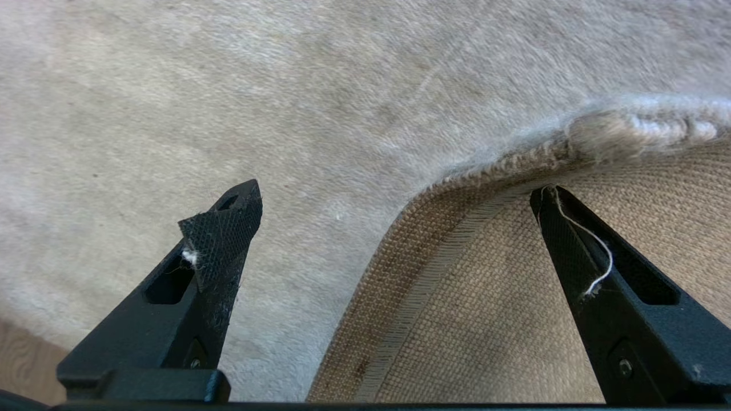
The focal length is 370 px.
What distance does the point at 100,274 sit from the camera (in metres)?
0.417

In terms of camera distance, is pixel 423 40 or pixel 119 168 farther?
pixel 119 168

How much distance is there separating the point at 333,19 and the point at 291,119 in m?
0.103

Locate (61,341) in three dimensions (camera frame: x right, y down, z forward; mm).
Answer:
(-357, 156, 433)

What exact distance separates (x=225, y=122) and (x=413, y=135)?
19.2 cm

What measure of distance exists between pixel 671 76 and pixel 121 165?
0.545 metres

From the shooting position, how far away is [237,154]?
383mm

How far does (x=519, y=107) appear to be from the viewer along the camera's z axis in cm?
34.4

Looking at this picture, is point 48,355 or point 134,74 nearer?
point 134,74

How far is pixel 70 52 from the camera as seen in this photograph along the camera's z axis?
0.391 m

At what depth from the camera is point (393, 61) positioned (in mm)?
354

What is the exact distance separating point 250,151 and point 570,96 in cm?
31.1

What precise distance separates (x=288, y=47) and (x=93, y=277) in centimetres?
33.5

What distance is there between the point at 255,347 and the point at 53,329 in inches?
9.72

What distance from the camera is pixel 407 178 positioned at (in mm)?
364

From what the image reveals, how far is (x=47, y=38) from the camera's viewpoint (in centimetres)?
39.3

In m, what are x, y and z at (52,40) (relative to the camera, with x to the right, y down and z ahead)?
(-0.332, -0.179, 0.392)

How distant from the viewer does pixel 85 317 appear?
42.5 cm

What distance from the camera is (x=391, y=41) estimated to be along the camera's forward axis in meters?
0.352

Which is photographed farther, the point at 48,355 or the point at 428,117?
the point at 48,355

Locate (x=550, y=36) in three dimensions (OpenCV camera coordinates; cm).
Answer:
(16.7, -15.6, 33.3)
